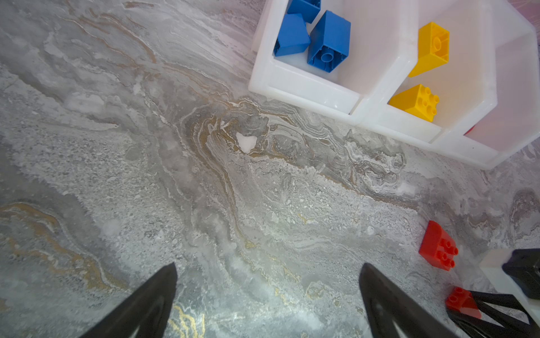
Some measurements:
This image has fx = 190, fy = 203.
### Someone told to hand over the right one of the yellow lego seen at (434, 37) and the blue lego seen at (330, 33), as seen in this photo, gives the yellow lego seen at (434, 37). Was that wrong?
no

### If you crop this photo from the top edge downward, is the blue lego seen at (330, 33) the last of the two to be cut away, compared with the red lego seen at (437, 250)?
no

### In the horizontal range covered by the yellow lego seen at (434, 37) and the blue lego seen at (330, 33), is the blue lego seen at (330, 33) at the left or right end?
left

